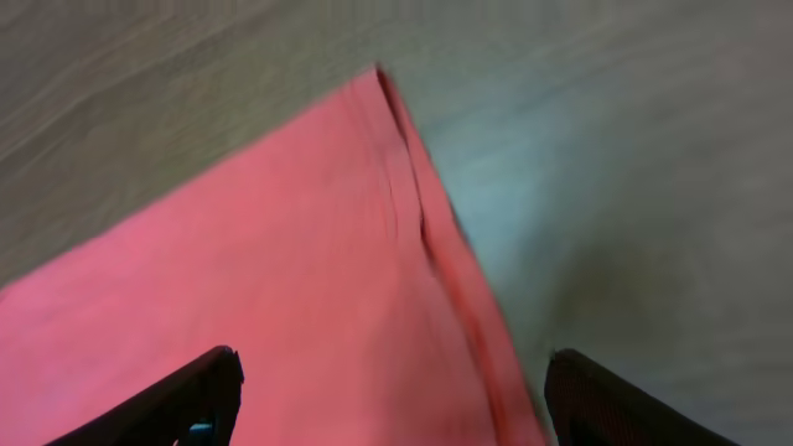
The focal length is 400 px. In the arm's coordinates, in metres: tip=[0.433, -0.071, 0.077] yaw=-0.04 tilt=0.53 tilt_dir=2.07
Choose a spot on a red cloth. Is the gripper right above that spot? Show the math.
Red cloth: pixel (281, 264)
Spot straight below the gripper: (448, 304)
Error right in the picture ~ -0.086 m
Error up in the picture ~ 0.015 m
Picture right, in the arm's axes = (cos(yaw), sin(yaw)) = (cos(-0.04), sin(-0.04)) = (0.999, -0.040)
Picture up, in the arm's axes = (-sin(yaw), cos(yaw)) = (0.040, 0.999)
Move = error right * picture right + error up * picture up = -0.086 * (0.999, -0.040) + 0.015 * (0.040, 0.999) = (-0.085, 0.018) m
New position = tip + move = (0.433, -0.071) + (-0.085, 0.018) = (0.348, -0.053) m
Distance to move = sqrt((-0.085)**2 + 0.018**2) = 0.087 m
Lined up (within 0.02 m)? 0.087 >= 0.02, so no
